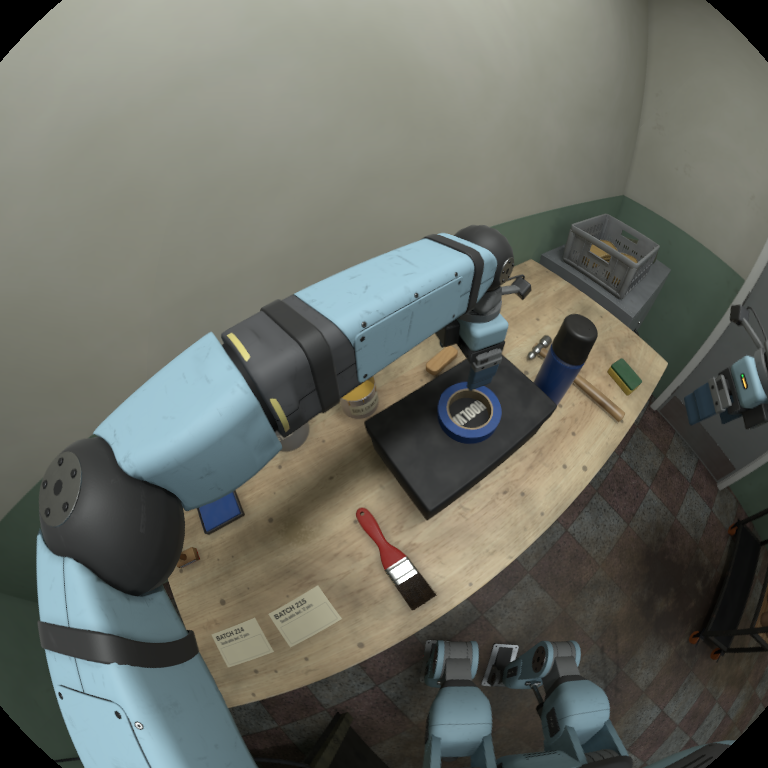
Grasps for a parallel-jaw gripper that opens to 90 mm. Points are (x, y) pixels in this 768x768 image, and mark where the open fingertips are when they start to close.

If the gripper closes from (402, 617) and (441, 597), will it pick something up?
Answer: No

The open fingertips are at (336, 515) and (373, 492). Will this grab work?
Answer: No

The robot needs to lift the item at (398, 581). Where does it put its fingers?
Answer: [[376, 576], [415, 550]]

